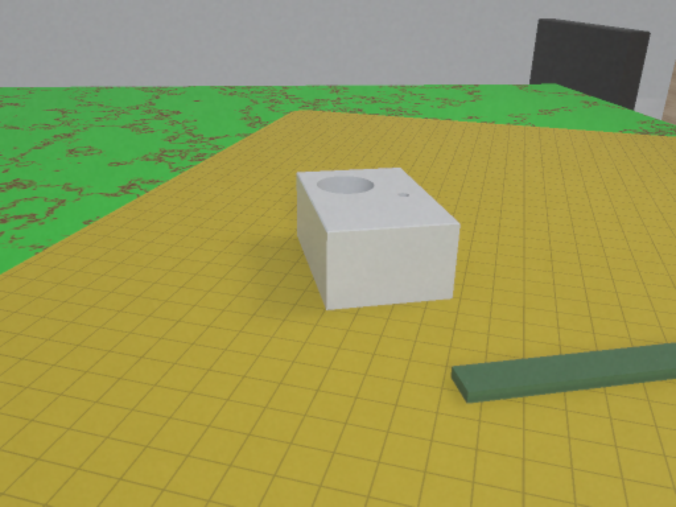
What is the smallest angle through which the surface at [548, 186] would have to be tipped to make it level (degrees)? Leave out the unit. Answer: 0
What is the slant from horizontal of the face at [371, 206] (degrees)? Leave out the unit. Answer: 0
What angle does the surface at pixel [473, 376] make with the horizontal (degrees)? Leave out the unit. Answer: 0
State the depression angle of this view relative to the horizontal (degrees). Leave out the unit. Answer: 24
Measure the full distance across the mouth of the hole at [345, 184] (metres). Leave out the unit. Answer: 0.026
